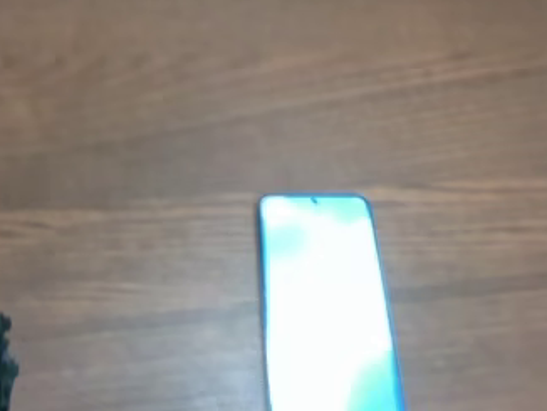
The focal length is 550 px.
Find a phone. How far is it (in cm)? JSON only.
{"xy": [334, 393], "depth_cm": 30.7}
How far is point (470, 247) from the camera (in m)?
0.372
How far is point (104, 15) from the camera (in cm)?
41.7
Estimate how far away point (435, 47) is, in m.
0.457
